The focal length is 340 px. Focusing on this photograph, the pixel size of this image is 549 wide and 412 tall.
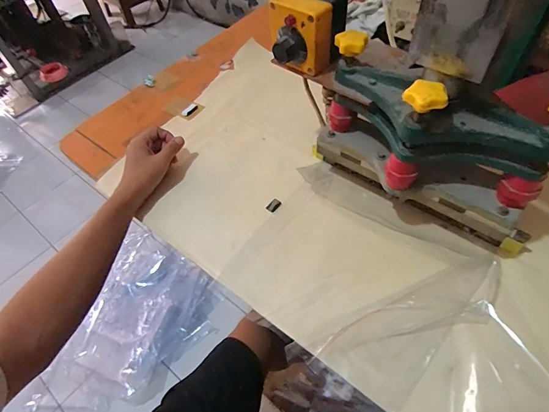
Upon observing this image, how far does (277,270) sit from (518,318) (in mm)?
290

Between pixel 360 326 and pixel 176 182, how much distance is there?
37.1cm

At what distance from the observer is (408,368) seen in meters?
0.377

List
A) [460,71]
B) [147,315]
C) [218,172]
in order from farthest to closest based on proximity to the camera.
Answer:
[147,315] > [218,172] > [460,71]

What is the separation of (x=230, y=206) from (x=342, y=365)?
27.5 centimetres

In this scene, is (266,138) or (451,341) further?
(266,138)

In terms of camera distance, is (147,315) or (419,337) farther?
(147,315)

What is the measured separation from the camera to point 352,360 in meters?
0.381

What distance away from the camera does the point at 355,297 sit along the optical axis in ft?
1.337

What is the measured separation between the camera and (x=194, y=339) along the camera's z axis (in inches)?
50.22

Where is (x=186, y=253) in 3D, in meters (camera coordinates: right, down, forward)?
(-0.127, 0.069, 0.492)

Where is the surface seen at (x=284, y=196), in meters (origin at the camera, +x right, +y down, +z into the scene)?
(0.016, -0.015, 0.530)

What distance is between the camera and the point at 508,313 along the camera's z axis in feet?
1.329

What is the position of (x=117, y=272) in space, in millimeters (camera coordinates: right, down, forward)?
(-627, 264, 1368)

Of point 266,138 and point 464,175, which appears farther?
point 266,138

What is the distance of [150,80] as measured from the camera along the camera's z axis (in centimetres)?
77.2

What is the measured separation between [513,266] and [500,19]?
0.306m

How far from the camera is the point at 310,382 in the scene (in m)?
0.377

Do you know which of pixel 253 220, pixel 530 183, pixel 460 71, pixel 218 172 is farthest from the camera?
pixel 218 172

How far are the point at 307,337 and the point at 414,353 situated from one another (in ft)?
0.391

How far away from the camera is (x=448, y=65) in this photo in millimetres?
311

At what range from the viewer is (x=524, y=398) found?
0.345 metres

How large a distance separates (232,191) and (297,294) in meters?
0.205
